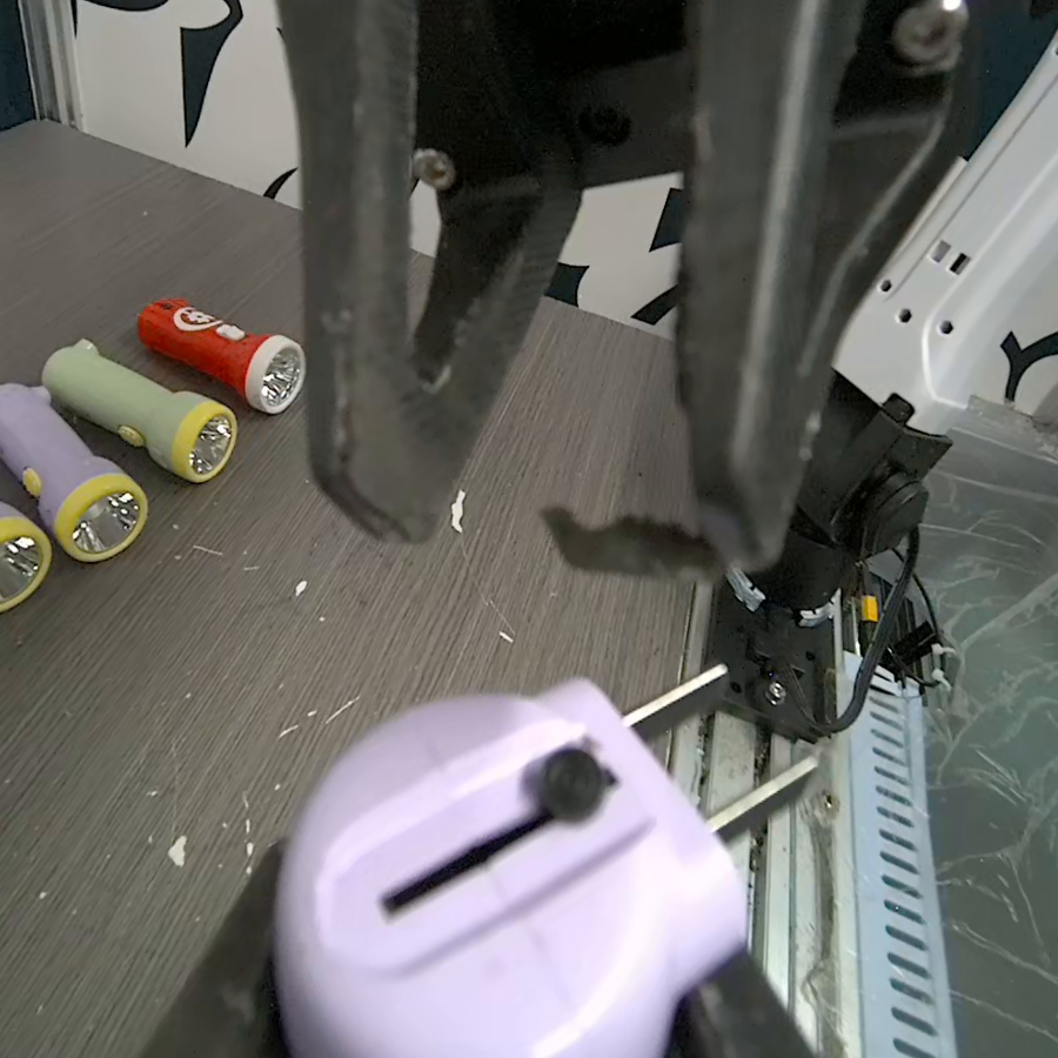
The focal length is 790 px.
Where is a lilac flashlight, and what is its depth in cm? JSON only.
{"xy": [508, 936], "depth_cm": 6.0}
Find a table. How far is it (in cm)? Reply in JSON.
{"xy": [44, 275], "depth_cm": 60.7}
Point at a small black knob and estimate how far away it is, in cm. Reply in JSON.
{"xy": [576, 777], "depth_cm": 7.1}
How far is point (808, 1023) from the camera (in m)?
0.32
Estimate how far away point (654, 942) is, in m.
0.06
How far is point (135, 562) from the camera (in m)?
0.42
